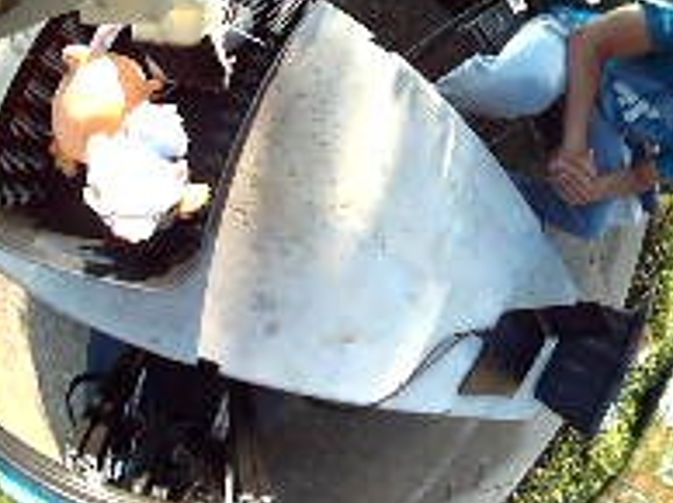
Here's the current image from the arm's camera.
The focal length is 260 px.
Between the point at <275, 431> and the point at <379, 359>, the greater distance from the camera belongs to the point at <275, 431>.
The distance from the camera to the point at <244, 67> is 12.2in.
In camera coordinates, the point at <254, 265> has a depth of 14.4in.
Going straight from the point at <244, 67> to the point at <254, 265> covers 10.8in.
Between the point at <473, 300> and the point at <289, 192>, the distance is 17.8in.
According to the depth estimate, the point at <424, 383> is 21.1in from the camera.
